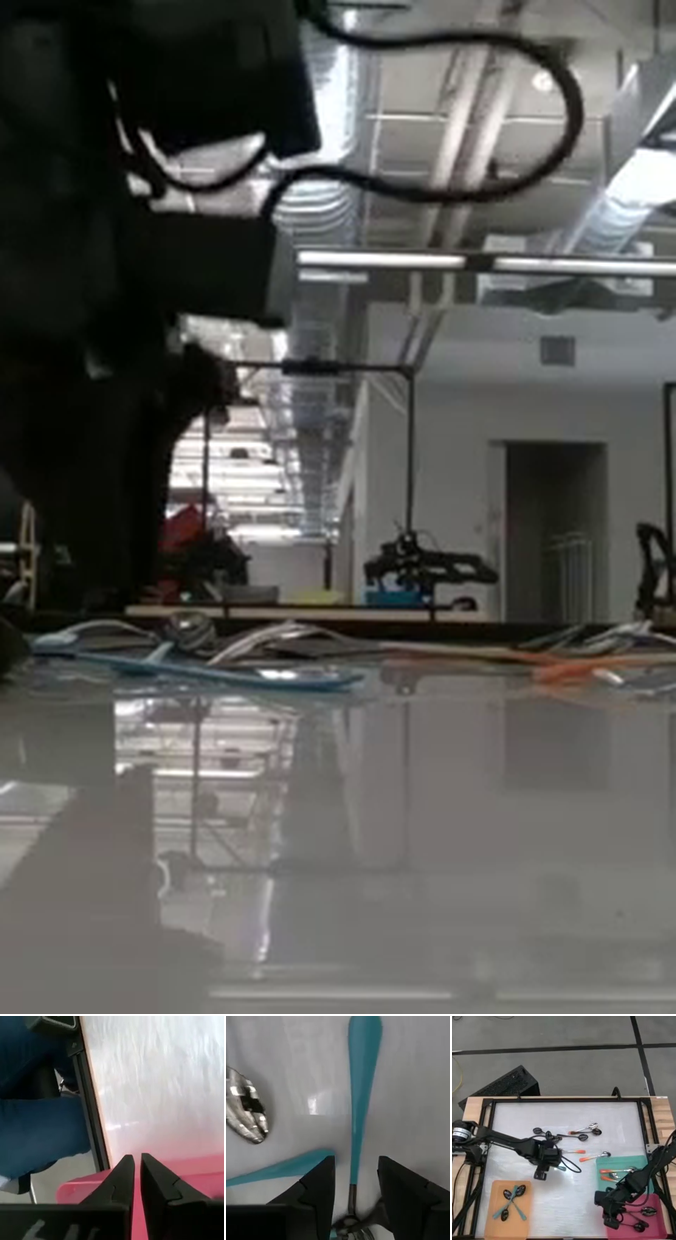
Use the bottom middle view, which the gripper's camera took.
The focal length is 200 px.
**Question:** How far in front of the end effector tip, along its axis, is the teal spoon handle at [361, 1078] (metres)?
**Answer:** 0.031

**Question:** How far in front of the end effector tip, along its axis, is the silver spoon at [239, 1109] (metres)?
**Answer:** 0.037

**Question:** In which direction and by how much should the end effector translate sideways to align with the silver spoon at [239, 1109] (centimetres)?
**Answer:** 7.8 to the left

